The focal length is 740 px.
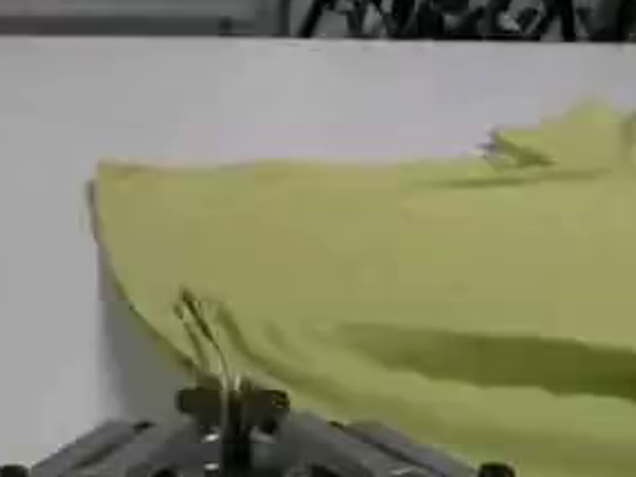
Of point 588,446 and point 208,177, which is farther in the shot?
point 208,177

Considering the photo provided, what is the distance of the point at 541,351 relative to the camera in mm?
325

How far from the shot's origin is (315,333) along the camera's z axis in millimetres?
322

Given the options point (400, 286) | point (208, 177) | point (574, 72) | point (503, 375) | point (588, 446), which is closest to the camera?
point (588, 446)

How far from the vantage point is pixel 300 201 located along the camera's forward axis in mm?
434

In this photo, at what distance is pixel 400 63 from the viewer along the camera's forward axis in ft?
2.305

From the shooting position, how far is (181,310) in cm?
32.2

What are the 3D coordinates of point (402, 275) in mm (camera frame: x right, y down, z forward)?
(40, 18, 381)

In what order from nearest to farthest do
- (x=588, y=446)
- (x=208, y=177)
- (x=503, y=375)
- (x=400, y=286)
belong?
1. (x=588, y=446)
2. (x=503, y=375)
3. (x=400, y=286)
4. (x=208, y=177)

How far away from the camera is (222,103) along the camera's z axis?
56.2cm

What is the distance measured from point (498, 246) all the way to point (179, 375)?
0.204 metres

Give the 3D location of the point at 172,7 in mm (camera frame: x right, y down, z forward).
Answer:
(-226, -358, 1112)

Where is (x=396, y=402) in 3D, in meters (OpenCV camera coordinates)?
(0.027, 0.060, 0.281)

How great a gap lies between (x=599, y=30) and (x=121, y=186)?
4.710ft

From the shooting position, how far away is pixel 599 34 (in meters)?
1.626

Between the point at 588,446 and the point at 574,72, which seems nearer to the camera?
the point at 588,446

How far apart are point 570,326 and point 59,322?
9.12 inches

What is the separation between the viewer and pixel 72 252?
36.0 cm

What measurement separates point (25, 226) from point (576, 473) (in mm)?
278

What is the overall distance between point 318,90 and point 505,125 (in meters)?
0.148

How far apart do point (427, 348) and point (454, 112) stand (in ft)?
1.053

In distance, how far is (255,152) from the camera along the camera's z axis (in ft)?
1.615

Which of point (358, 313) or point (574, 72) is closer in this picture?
point (358, 313)
